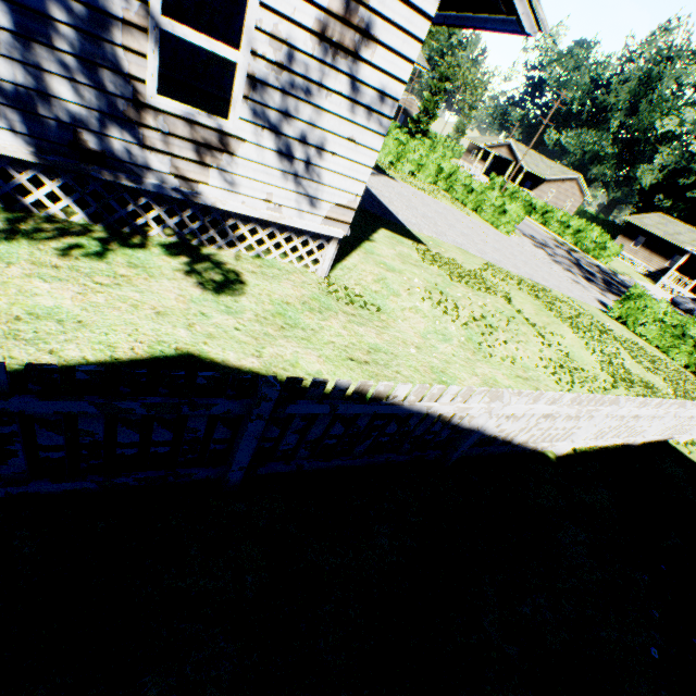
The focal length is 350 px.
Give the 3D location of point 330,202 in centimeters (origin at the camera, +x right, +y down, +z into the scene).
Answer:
(-29, -238, 570)

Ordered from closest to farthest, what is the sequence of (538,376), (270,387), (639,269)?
1. (270,387)
2. (538,376)
3. (639,269)

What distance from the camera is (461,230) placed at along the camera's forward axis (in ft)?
56.0

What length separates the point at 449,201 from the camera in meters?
24.8

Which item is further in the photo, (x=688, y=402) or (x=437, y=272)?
(x=437, y=272)

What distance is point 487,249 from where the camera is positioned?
16141 mm

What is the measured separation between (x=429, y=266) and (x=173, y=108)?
20.5 ft

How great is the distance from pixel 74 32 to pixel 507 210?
27.3m

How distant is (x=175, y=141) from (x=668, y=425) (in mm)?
9597

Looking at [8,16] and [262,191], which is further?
[262,191]

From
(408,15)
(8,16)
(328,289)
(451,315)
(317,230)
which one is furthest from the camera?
(451,315)

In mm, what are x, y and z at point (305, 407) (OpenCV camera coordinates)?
(-309, 427, 2506)

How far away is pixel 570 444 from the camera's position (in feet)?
17.0

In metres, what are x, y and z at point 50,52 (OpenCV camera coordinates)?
(-3.10, -3.08, 3.63)

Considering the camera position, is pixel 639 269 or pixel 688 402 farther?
pixel 639 269

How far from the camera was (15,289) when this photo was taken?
354 centimetres

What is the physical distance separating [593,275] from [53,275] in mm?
33596

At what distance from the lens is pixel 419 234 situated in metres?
11.4

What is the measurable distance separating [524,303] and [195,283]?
28.3ft

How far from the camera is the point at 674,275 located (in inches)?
1555

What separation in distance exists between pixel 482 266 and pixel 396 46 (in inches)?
294

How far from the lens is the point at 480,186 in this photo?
27531 mm

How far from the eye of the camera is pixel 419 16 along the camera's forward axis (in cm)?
443
